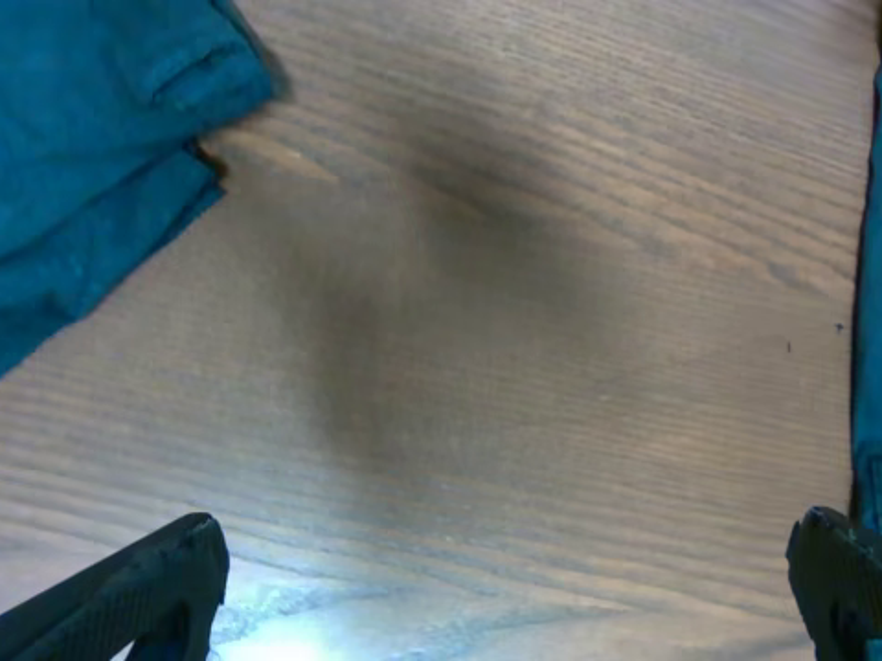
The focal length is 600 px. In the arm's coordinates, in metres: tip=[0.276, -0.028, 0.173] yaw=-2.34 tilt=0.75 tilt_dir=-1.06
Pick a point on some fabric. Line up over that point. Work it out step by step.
Fabric: pixel (74, 90)
Going straight down, the gripper lands at: (400, 505)
Gap right in the image ≈ -0.139 m
Gap up in the image ≈ 0.156 m
Image right, in the arm's axes = (cos(yaw), sin(yaw)) = (cos(-2.34), sin(-2.34)) = (-0.696, -0.718)
Image up, in the arm's axes = (-sin(yaw), cos(yaw)) = (0.718, -0.696)
Move = gap right × image right + gap up × image up = -0.139 × (-0.696, -0.718) + 0.156 × (0.718, -0.696) = (0.209, -0.009) m
Target = tip + move = (0.276, -0.028) + (0.209, -0.009) = (0.485, -0.037) m
Length of the move = √(0.209² + (-0.009)²) = 0.209 m
Already lined up (within 0.02 m)? 0.209 ≥ 0.02, so no
